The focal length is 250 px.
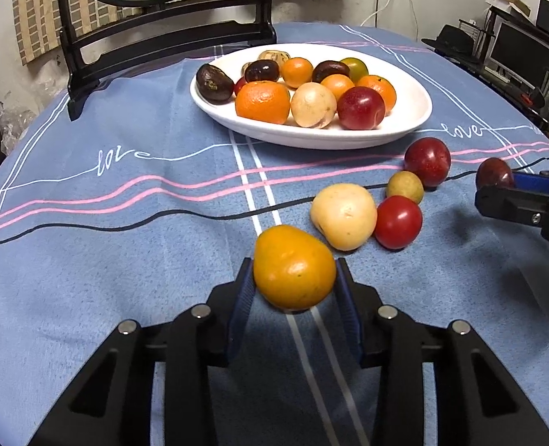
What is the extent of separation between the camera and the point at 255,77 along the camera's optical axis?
0.192 metres

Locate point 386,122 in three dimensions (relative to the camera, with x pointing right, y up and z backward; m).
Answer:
(0.109, 0.096, -0.214)

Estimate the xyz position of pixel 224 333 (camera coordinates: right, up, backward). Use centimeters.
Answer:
(-1.6, -3.5, -7.4)

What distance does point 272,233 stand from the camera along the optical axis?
0.116m

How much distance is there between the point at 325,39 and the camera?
384 millimetres

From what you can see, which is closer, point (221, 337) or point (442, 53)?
point (221, 337)

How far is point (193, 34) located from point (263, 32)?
0.118 metres

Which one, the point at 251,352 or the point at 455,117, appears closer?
the point at 251,352

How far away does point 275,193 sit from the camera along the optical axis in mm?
167

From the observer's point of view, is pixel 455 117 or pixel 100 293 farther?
pixel 455 117

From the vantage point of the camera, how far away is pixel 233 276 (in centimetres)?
13.3

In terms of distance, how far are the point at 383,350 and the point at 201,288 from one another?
9.6cm

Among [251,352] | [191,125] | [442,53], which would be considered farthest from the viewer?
[442,53]

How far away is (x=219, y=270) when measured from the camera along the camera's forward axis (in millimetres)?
134

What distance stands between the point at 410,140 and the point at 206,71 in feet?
0.690

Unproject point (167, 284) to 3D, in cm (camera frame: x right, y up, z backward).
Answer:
(-6.0, -3.5, -12.9)

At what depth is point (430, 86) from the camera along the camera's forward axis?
11.05 inches

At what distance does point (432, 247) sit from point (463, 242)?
29 millimetres

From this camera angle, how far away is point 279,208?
0.163 metres

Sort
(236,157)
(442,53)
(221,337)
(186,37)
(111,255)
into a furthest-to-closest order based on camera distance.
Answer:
1. (442,53)
2. (186,37)
3. (236,157)
4. (111,255)
5. (221,337)

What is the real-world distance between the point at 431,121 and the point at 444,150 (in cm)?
10.5

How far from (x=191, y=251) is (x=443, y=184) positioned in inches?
7.72

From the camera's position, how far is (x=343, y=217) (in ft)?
0.417
